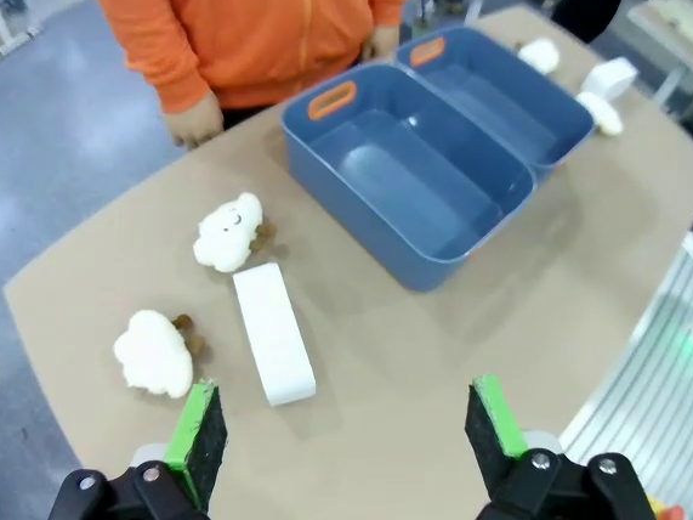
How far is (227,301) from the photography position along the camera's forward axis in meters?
0.489

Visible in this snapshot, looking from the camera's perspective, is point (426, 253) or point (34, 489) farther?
point (34, 489)

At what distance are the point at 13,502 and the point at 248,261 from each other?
4.581 ft

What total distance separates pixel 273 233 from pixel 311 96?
0.590ft

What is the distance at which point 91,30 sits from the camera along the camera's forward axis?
214.3cm

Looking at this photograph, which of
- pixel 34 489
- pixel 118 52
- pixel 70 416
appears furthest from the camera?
pixel 118 52

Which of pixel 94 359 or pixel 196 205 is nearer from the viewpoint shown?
pixel 94 359

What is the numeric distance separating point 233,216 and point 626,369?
68.1 cm

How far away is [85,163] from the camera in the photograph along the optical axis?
5.440 feet

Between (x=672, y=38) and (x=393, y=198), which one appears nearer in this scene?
(x=393, y=198)

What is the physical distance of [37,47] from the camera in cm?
207.7

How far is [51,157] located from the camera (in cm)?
166.5

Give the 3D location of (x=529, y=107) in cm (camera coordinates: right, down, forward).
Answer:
(30.1, -25.2, 65.4)

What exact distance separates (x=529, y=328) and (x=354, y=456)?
25.9 centimetres

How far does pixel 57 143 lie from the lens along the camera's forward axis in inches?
67.10

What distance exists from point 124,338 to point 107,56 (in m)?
2.274

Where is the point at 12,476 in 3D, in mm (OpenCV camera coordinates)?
(-1146, 730, 1058)

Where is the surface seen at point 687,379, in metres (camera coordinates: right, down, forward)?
(0.658, 0.224, 0.644)

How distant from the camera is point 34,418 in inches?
45.95

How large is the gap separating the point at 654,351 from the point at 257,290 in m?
0.715

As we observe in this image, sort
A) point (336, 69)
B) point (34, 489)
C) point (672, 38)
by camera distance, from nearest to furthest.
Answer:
point (336, 69) → point (34, 489) → point (672, 38)

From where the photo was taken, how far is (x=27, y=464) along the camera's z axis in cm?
109.0

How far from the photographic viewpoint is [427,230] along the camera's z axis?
0.546m
